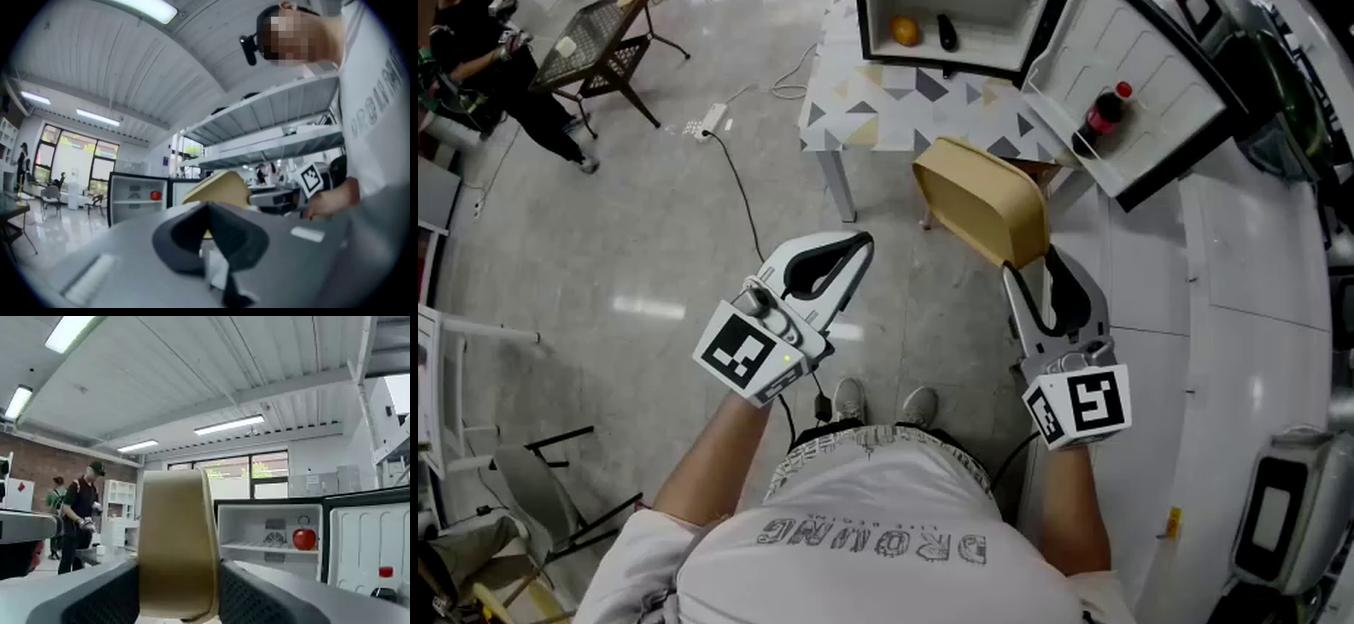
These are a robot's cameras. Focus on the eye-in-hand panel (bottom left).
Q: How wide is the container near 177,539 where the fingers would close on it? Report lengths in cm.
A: Roughly 4.2 cm.
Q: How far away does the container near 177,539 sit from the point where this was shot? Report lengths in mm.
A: Roughly 100 mm.
